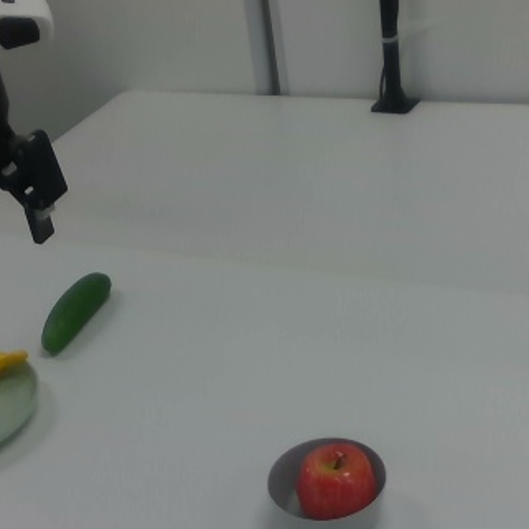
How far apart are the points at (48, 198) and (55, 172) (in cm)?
2.3
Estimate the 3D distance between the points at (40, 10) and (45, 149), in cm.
11.0
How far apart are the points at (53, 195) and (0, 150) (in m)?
0.055
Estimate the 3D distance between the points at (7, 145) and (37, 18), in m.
0.109
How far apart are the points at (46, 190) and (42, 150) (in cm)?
3.3
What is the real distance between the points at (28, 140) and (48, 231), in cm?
9.2
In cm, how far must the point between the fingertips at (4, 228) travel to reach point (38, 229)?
5.1
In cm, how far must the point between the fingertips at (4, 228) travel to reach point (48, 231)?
5.7
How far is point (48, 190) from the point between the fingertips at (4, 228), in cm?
8.8
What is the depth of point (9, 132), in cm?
82.3
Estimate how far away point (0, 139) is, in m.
0.814
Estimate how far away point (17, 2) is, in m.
0.773
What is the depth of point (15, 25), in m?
0.764
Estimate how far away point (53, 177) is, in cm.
83.6
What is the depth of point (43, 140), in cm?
81.6
